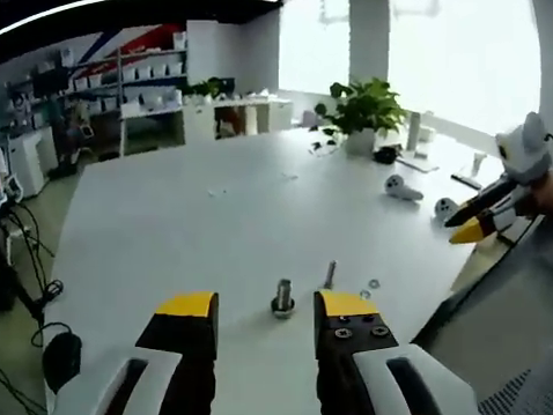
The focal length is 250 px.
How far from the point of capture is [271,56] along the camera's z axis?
4.154m

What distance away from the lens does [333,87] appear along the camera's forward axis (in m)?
0.968

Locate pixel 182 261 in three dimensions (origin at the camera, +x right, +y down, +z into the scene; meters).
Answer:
(-0.178, 0.107, 0.436)

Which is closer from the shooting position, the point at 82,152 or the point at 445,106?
the point at 445,106

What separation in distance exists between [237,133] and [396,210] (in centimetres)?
371.8

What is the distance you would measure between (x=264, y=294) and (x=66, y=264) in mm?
425

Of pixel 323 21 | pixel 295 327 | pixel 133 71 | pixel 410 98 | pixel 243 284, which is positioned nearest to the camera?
pixel 295 327

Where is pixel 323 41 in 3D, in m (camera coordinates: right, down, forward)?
(0.754, -2.503, 3.055)

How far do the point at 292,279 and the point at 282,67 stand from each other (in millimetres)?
4400

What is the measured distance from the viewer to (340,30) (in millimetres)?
2724

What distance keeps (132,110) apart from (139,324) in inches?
112.18

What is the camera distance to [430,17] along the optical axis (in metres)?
1.553

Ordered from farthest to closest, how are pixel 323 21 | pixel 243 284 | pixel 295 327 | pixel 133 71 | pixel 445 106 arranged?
1. pixel 133 71
2. pixel 323 21
3. pixel 445 106
4. pixel 243 284
5. pixel 295 327

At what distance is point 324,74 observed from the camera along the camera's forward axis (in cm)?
328.4

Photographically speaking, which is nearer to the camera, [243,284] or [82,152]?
[243,284]

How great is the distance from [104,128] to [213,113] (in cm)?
311.3

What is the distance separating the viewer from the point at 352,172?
0.868 metres

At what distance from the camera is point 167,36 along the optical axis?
4.125 m

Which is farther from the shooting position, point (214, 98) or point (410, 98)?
point (214, 98)

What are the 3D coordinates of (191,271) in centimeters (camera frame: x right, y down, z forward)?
(-15.2, 11.8, 41.7)

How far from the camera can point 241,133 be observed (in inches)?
152.37

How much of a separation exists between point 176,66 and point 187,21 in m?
1.170

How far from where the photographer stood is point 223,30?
4.512 metres
